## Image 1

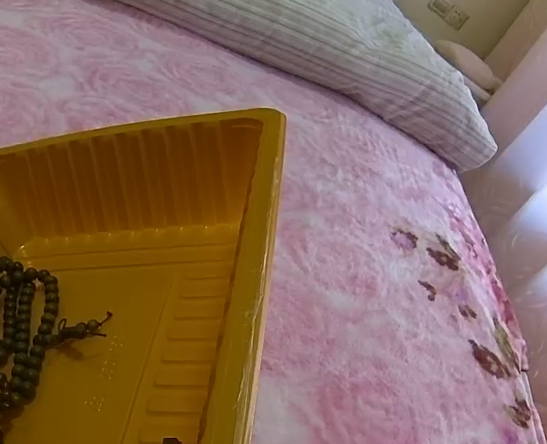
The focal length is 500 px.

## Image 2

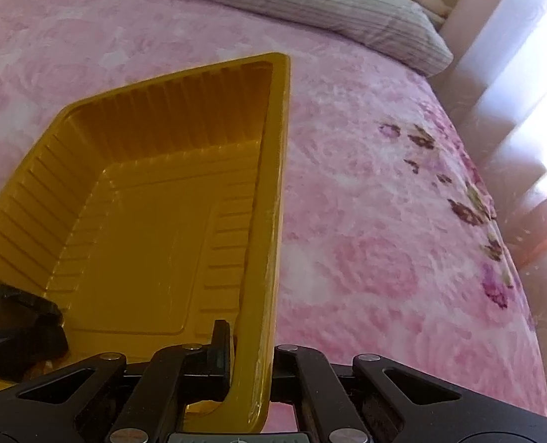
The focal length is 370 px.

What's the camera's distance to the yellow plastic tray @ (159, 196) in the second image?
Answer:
249mm
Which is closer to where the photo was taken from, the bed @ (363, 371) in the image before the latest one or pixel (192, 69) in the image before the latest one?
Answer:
The bed @ (363, 371) in the image before the latest one
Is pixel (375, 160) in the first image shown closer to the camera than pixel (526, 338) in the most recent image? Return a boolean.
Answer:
False
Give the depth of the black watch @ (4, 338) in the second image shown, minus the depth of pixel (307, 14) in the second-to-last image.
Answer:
-583mm
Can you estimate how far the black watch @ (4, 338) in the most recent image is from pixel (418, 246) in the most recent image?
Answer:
382mm
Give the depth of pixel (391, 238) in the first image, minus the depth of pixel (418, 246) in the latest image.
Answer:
165mm
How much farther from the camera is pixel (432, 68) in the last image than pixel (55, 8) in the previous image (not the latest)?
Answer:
175mm
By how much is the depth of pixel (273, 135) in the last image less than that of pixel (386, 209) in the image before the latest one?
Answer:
423mm
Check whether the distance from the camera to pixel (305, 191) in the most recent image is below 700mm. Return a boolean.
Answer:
True
